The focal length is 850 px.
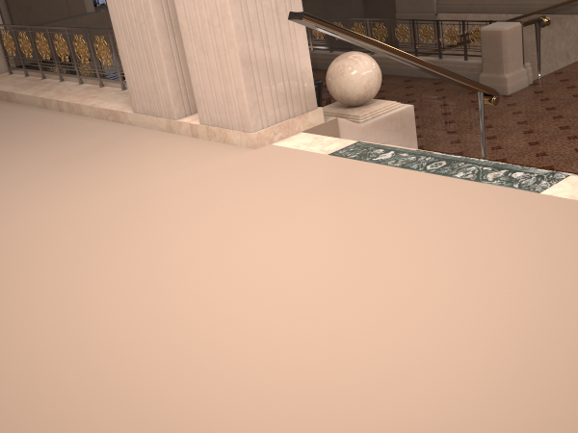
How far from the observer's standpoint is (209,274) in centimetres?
457

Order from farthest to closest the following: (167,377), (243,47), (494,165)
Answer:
1. (243,47)
2. (494,165)
3. (167,377)

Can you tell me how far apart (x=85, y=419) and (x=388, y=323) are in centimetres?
136

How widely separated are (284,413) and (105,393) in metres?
0.84

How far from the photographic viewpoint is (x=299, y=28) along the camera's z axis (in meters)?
6.74

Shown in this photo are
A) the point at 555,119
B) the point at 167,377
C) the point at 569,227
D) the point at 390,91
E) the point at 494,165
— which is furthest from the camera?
the point at 390,91

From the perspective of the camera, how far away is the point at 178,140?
286 inches

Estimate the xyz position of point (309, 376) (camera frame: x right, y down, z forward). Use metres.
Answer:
(0.09, 0.66, 3.45)

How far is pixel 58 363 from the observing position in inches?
154

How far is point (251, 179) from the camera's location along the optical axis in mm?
5969

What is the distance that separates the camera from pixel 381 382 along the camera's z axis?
3323 millimetres

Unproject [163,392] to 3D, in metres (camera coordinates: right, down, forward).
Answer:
(-0.53, 0.74, 3.53)

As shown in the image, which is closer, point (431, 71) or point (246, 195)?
point (246, 195)

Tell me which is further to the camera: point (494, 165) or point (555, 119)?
point (555, 119)

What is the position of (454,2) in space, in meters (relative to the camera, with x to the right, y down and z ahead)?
(3.19, -4.12, 16.58)

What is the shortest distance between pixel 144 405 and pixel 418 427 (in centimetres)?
115

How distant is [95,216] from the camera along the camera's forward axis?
577 centimetres

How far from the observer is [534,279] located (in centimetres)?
392

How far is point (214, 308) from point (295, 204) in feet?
4.46

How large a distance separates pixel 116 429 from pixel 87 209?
284cm

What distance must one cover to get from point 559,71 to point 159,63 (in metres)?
6.18

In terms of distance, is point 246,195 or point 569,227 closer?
point 569,227

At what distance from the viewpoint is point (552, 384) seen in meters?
3.12
